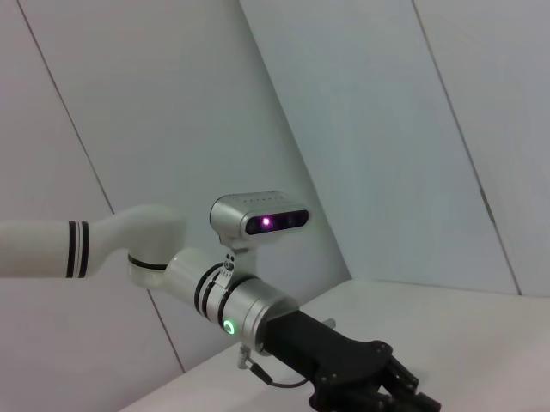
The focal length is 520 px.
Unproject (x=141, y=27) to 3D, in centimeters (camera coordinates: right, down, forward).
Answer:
(-25.2, -32.7, 94.9)

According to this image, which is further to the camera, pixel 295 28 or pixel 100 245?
pixel 295 28

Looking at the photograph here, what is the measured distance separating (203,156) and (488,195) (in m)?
0.52

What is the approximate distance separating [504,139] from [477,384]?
12.00 inches

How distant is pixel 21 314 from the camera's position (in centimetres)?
85.1

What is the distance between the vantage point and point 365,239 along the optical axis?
97.4cm

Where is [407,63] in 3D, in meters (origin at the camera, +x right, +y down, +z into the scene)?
(0.179, -0.204, 0.738)

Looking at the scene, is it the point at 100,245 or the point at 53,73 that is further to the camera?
the point at 53,73

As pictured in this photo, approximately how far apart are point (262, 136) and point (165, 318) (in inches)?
15.73

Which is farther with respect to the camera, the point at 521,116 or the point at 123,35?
the point at 123,35

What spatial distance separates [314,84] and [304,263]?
35.9 cm

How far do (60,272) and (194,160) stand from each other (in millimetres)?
465

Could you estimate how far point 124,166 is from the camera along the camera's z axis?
3.079 ft

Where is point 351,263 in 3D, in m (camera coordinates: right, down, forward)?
(0.143, 0.114, 1.045)

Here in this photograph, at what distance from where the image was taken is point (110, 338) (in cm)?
90.6

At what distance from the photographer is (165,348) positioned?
94.2cm

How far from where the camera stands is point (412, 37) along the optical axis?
71.6cm

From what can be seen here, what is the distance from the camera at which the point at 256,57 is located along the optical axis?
104.2cm

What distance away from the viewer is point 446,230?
802mm

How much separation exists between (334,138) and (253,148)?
0.18 meters

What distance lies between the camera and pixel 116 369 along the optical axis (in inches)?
35.72
